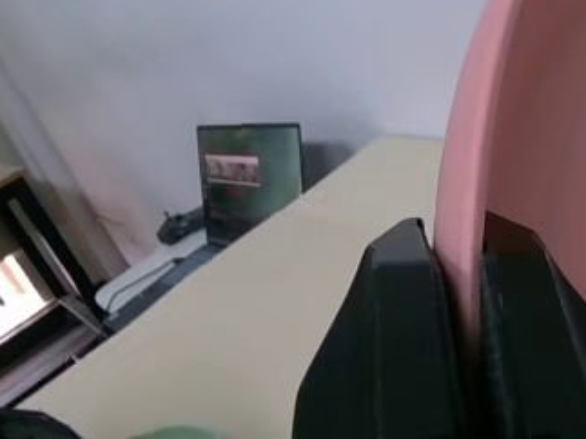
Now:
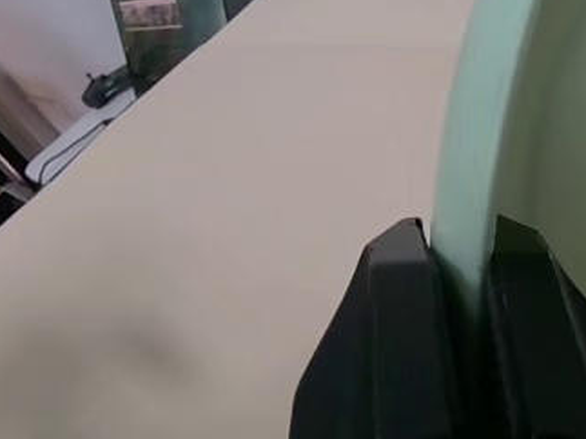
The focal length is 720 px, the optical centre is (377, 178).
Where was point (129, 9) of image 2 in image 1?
[214, 163]
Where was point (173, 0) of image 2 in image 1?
[255, 161]
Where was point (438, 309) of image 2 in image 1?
on the gripper
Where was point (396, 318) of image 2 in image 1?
on the gripper
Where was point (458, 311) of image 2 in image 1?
on the gripper
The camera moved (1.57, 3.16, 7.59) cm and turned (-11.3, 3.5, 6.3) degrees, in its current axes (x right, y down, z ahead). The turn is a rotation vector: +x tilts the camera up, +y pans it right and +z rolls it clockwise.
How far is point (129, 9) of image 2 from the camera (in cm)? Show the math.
Same point in image 1: (214, 163)
Lens distortion: small
Without the rotation = (214, 163) rotated by (11.3, -3.5, -6.3) degrees = (154, 39)
Parallax in y = 39 − 9 = 30 px
Pixels from centre = 39 − 178 = -139 px
Depth = (focal length × move down − pixels from centre × move ahead) ÷ parallax = (720 × 3.16 − (-139) × 7.59) ÷ 30 = (2275.2 − (-1055.01)) ÷ 30 = 3330.21 ÷ 30 = 111.0 cm
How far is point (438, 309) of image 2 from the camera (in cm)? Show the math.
Same point in image 1: it moves with the camera, so can't triangulate
Estimated depth ≈ 7.0 cm
